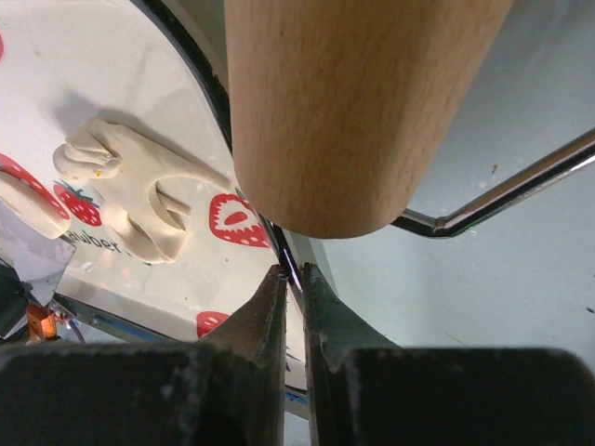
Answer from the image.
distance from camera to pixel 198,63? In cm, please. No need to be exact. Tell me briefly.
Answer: Somewhere near 9 cm.
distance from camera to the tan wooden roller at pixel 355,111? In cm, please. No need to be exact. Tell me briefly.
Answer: Somewhere near 6 cm.
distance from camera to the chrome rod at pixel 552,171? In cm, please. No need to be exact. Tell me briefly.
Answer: Somewhere near 9 cm.
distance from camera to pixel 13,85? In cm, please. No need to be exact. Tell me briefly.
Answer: Somewhere near 16 cm.
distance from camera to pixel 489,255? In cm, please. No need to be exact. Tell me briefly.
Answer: Somewhere near 12 cm.
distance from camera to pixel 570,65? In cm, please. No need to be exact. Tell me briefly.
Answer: Somewhere near 7 cm.
